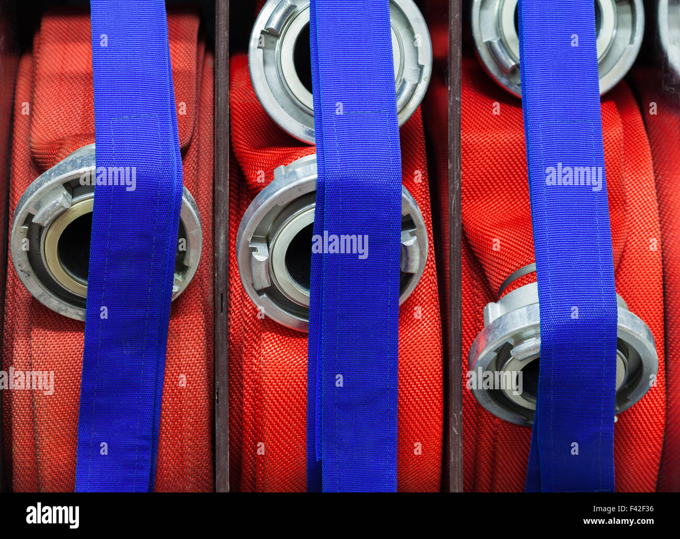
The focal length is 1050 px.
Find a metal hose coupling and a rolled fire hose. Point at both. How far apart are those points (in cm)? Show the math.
Metal hose coupling: at (70, 234), depth ≈ 59.4 cm
Rolled fire hose: at (516, 251), depth ≈ 61.3 cm
Gap across the image ≈ 25.5 cm
Depth gap = 61.3 - 59.4 = 1.9 cm
Total distance = sqrt(gap across the image^2 + depth gap^2) = sqrt(25.5^2 + 1.9^2) = 25.6 cm
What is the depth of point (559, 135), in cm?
57.7
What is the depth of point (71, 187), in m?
0.57
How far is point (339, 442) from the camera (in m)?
0.57
